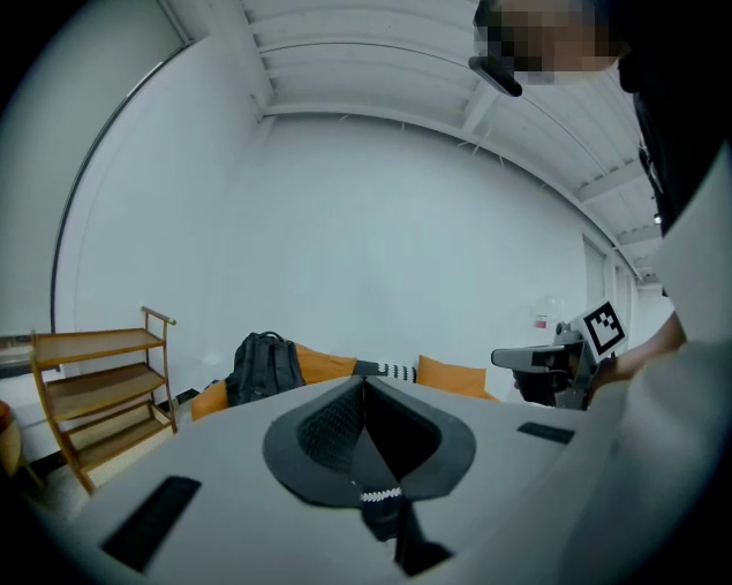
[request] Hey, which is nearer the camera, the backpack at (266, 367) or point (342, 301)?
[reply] The backpack at (266, 367)
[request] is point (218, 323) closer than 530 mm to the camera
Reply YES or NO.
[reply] NO
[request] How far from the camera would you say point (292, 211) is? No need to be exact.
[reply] 1108 mm
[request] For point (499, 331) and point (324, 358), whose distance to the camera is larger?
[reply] Point (499, 331)
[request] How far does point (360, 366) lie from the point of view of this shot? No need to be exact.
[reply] 1017 mm
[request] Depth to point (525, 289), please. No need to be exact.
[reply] 1238 mm
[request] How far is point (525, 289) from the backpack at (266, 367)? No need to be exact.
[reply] 2001 mm
